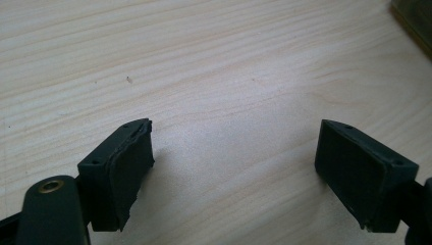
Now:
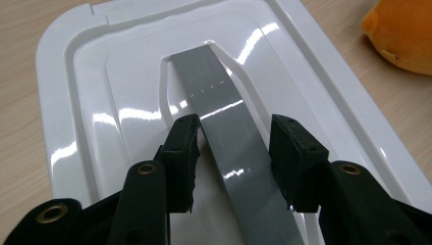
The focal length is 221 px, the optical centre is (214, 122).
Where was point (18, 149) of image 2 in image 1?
[201, 9]
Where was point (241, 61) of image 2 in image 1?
out of view
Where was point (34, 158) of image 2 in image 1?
[224, 22]
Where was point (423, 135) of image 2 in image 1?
out of view
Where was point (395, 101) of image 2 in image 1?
out of view
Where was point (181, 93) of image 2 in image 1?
out of view
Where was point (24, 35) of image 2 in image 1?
out of view
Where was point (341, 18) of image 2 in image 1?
out of view
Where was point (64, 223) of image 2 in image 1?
on the gripper
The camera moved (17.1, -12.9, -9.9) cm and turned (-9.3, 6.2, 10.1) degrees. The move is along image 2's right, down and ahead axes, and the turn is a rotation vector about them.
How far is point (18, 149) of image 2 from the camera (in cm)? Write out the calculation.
Match in image 1: (201, 9)
Lens distortion: small
With the camera's turn undone = (201, 9) rotated by (9.3, -6.2, -10.1) degrees = (149, -36)
Shift in y = -36 - 149 = -185 px
Pixels from centre = -36 - 122 = -158 px
Depth = (focal length × move down - pixels from centre × move ahead) / shift = (221 × (-12.9) - (-158) × (-9.9)) / (-185) = (-2850.9 - 1564.2) / (-185) = -4415.1 / (-185) = 23.9 cm
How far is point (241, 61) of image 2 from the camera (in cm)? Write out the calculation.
Match in image 1: out of view, so can't triangulate
Estimated depth ≈ 19.7 cm
